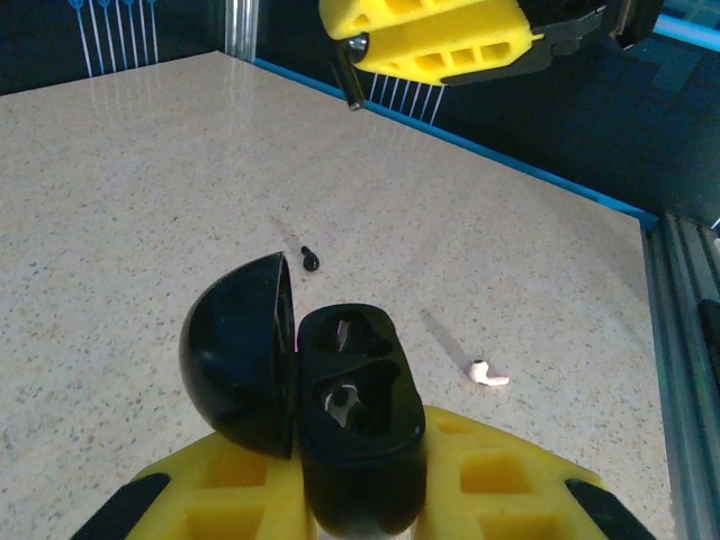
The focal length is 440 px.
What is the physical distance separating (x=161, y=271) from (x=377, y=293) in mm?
168

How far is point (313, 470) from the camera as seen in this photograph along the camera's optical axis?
0.201 ft

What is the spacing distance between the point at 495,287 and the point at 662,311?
20.9cm

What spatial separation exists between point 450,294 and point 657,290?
281 millimetres

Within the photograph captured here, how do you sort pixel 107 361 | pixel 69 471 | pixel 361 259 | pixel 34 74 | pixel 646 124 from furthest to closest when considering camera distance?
pixel 646 124 > pixel 34 74 > pixel 361 259 > pixel 107 361 > pixel 69 471

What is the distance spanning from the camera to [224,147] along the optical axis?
49.0 cm

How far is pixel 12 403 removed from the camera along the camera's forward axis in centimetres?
23.4

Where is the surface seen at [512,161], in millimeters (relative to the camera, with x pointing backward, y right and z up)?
(-662, 231, 164)

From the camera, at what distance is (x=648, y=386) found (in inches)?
13.59

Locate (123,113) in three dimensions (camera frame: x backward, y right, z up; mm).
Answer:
(-503, -274, 181)

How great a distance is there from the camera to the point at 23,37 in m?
0.47

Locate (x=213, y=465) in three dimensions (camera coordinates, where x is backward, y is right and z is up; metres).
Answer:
(-0.064, -0.022, -0.029)

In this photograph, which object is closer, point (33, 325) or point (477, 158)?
point (33, 325)

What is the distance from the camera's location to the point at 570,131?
620 millimetres

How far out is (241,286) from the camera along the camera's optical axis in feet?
0.24

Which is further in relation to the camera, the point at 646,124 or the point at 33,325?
the point at 646,124

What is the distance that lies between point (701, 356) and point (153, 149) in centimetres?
56.9

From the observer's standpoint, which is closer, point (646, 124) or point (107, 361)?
point (107, 361)

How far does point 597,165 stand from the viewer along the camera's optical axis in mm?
627

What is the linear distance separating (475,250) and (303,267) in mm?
180

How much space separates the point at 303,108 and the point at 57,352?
47.1 centimetres

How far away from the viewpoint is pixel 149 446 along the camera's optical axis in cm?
23.2

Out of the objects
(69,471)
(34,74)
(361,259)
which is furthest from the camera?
(34,74)
